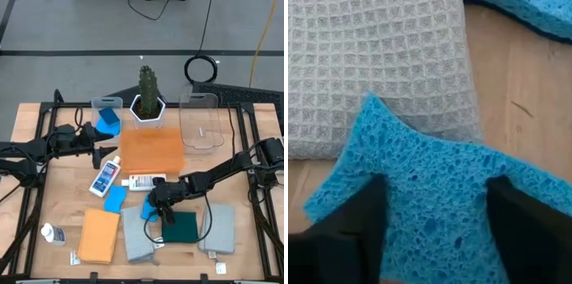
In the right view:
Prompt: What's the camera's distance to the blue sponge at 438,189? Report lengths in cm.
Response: Approx. 9.8 centimetres.

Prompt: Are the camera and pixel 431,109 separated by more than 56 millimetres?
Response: Yes.

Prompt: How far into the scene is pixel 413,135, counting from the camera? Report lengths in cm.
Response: Approx. 9.9 centimetres.

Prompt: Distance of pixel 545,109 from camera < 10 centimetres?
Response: No.

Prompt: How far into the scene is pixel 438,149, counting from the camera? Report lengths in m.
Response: Approx. 0.099 metres.

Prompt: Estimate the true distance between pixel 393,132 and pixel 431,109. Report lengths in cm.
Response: Approx. 2.7 centimetres.

